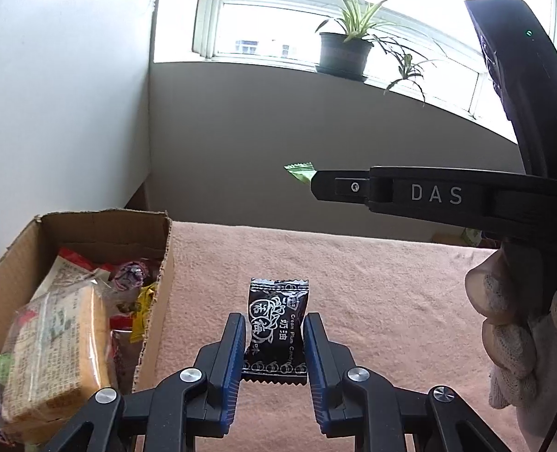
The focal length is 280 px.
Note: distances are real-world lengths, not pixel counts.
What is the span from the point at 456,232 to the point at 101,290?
1.124 metres

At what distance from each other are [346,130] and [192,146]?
0.421 m

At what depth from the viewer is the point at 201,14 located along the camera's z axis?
1055 millimetres

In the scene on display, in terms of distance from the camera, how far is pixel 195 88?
2.130 ft

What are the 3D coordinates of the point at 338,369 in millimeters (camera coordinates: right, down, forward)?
(19, 44, 79)

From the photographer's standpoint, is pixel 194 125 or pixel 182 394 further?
pixel 194 125

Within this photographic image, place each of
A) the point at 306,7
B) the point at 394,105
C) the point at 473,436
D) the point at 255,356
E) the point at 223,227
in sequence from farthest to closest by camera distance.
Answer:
the point at 306,7 → the point at 394,105 → the point at 223,227 → the point at 255,356 → the point at 473,436

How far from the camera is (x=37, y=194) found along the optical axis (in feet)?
0.925

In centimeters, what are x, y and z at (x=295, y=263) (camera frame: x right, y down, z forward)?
(1.9, 4.2, 32.0)

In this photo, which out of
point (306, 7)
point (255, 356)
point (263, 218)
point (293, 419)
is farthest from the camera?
point (306, 7)

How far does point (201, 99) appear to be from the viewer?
0.667 metres

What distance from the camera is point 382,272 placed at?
32.7cm

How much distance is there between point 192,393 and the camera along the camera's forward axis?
2.69 inches

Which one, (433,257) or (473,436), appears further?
(433,257)

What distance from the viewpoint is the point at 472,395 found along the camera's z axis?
189 mm

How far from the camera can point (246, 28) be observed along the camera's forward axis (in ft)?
3.908

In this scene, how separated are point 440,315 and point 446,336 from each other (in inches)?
1.26

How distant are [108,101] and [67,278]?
1.300 ft

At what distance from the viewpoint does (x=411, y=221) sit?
0.902 metres

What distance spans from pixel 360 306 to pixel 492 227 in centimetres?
22.5

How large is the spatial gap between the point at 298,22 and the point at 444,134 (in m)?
0.972

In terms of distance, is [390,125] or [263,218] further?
[263,218]

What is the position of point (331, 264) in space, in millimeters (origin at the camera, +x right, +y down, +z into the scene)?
(62, 44, 327)
